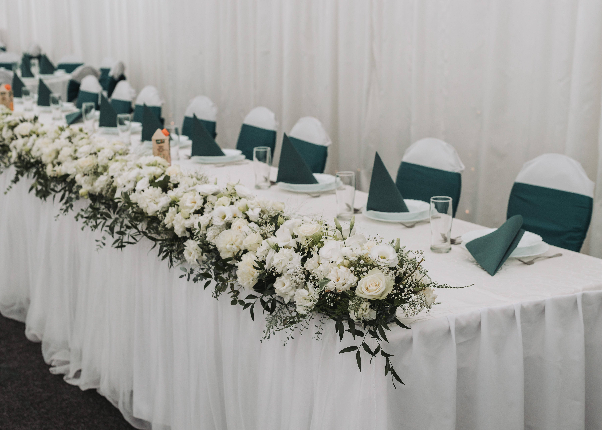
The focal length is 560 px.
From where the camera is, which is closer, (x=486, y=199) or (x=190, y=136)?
(x=486, y=199)

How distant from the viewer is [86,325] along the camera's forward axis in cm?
240

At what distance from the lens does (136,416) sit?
207cm

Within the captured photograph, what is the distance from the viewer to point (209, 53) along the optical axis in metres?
5.59

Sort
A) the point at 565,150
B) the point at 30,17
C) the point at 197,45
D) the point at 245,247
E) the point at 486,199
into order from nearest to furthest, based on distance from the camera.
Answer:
the point at 245,247 → the point at 565,150 → the point at 486,199 → the point at 197,45 → the point at 30,17

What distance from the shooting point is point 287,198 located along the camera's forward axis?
7.24 feet

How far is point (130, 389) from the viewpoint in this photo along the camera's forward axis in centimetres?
213

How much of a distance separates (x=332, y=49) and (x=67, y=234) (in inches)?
98.0

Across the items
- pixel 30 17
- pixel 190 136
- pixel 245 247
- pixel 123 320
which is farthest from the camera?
pixel 30 17

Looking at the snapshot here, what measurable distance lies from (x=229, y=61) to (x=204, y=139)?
2700mm

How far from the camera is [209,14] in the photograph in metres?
5.48

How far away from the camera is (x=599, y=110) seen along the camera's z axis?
2.67 m

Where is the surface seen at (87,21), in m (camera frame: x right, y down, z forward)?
(-3.22, -2.92, 8.41)

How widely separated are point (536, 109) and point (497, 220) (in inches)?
27.1

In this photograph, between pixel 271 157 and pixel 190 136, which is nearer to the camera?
pixel 271 157

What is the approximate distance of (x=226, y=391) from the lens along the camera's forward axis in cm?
162

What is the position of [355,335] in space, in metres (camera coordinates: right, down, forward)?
(0.11, 0.24, 1.12)

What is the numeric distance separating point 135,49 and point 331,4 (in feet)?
13.6

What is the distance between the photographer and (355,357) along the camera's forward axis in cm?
120

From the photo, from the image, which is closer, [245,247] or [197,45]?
[245,247]

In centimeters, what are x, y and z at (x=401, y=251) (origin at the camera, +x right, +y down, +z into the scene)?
(21, 8, 119)

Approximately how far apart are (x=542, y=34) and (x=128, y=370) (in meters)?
2.57

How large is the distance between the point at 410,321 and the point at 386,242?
0.51 m
